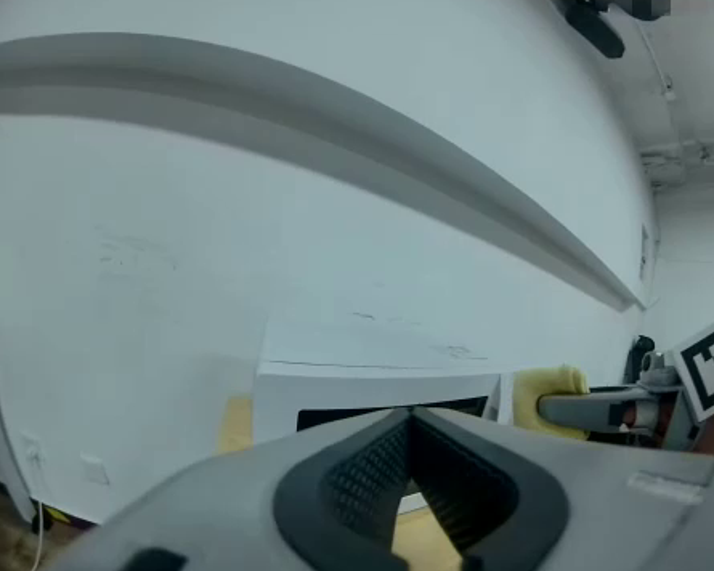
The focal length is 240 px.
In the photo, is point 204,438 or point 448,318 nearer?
point 204,438

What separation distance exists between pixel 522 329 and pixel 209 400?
1213 mm

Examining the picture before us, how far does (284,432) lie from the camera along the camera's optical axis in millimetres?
219

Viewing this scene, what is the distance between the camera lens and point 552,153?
70.2cm

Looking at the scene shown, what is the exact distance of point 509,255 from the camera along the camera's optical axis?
873mm

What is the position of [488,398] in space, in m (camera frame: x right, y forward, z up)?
(0.193, 0.307, -0.173)

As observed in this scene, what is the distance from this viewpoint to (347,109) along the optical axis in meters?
0.547

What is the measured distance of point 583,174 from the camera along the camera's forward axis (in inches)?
31.30

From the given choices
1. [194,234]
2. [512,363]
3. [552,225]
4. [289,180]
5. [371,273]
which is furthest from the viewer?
[512,363]

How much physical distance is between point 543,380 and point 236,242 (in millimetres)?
648

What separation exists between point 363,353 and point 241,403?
16.42 inches

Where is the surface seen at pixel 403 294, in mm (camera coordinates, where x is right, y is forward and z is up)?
(141, 728, -27)

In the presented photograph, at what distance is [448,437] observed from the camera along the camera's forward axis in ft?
0.250

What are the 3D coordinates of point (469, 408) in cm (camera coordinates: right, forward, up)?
(15.6, 29.7, -17.8)

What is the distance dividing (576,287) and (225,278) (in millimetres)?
1729

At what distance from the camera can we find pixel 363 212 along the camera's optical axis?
0.672 metres

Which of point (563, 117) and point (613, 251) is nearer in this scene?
point (563, 117)

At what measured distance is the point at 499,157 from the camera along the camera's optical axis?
0.609m

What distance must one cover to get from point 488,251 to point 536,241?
1.177 ft

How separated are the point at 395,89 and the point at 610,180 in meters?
1.527

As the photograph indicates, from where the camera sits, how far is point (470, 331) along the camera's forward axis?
32.73 inches

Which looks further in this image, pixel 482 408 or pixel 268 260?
pixel 268 260

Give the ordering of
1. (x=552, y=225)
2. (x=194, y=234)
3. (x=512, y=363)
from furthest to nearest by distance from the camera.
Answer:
(x=512, y=363), (x=552, y=225), (x=194, y=234)
